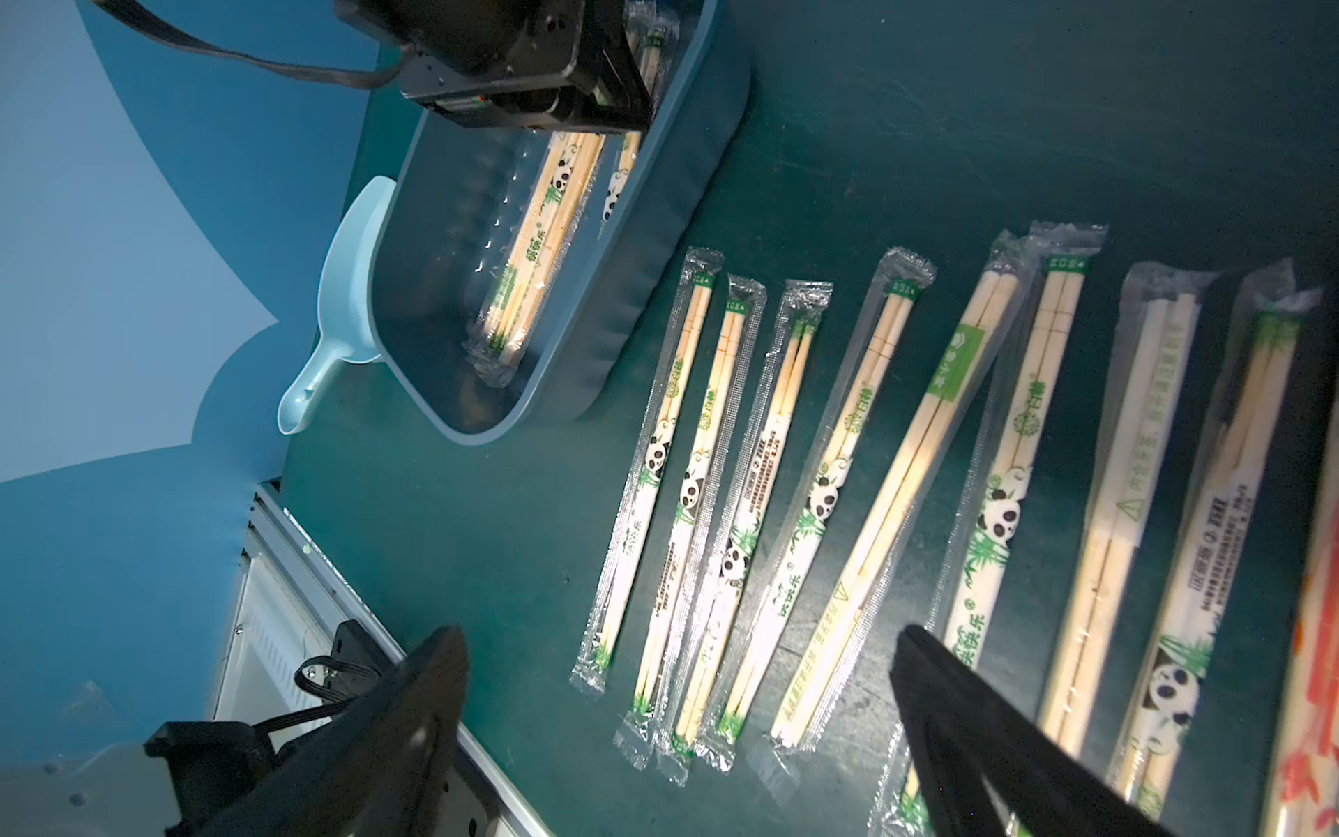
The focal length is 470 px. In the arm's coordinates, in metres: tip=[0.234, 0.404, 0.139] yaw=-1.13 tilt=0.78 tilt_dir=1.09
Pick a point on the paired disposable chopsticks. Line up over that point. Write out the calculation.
Paired disposable chopsticks: at (822, 499)
Going straight down, the gripper lands at: (821, 564)
Gap right in the picture ≈ 0.003 m
Gap up in the picture ≈ 0.027 m
Picture right, in the arm's axes = (cos(yaw), sin(yaw)) = (cos(-1.13), sin(-1.13)) = (0.427, -0.904)
Picture up, in the arm's axes = (-sin(yaw), cos(yaw)) = (0.904, 0.427)
Move = gap right · picture right + gap up · picture up = 0.003 · (0.427, -0.904) + 0.027 · (0.904, 0.427) = (0.026, 0.009) m
Goal = tip + move = (0.234, 0.404) + (0.026, 0.009) = (0.260, 0.413) m
Length of the move = √(0.026² + 0.009²) = 0.028 m
Lined up already (within 0.02 m)? 0.028 ≥ 0.02, so no
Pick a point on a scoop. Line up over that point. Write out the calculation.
Scoop: at (348, 289)
Going straight down, the gripper lands at: (821, 564)
Gap right in the picture ≈ -0.383 m
Gap up in the picture ≈ 0.177 m
Picture right, in the arm's axes = (cos(yaw), sin(yaw)) = (cos(-1.13), sin(-1.13)) = (0.427, -0.904)
Picture up, in the arm's axes = (-sin(yaw), cos(yaw)) = (0.904, 0.427)
Move = gap right · picture right + gap up · picture up = -0.383 · (0.427, -0.904) + 0.177 · (0.904, 0.427) = (-0.004, 0.422) m
Goal = tip + move = (0.234, 0.404) + (-0.004, 0.422) = (0.230, 0.826) m
Length of the move = √((-0.004)² + 0.422²) = 0.422 m
Lined up already (within 0.02 m)? 0.422 ≥ 0.02, so no
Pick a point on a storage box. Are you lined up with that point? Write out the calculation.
Storage box: at (643, 285)
Going straight down, the gripper lands at: (821, 564)
Gap right in the picture ≈ -0.078 m
Gap up in the picture ≈ 0.124 m
Picture right, in the arm's axes = (cos(yaw), sin(yaw)) = (cos(-1.13), sin(-1.13)) = (0.427, -0.904)
Picture up, in the arm's axes = (-sin(yaw), cos(yaw)) = (0.904, 0.427)
Move = gap right · picture right + gap up · picture up = -0.078 · (0.427, -0.904) + 0.124 · (0.904, 0.427) = (0.079, 0.123) m
Goal = tip + move = (0.234, 0.404) + (0.079, 0.123) = (0.313, 0.527) m
Length of the move = √(0.079² + 0.123²) = 0.146 m
Lined up (within 0.02 m)? 0.146 ≥ 0.02, so no
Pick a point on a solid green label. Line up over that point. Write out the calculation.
Solid green label: at (959, 362)
Going straight down, the gripper lands at: (821, 564)
Gap right in the picture ≈ 0.056 m
Gap up in the picture ≈ 0.077 m
Picture right, in the arm's axes = (cos(yaw), sin(yaw)) = (cos(-1.13), sin(-1.13)) = (0.427, -0.904)
Picture up, in the arm's axes = (-sin(yaw), cos(yaw)) = (0.904, 0.427)
Move = gap right · picture right + gap up · picture up = 0.056 · (0.427, -0.904) + 0.077 · (0.904, 0.427) = (0.094, -0.018) m
Goal = tip + move = (0.234, 0.404) + (0.094, -0.018) = (0.328, 0.386) m
Length of the move = √(0.094² + (-0.018)²) = 0.096 m
Lined up already (within 0.02 m)? 0.096 ≥ 0.02, so no
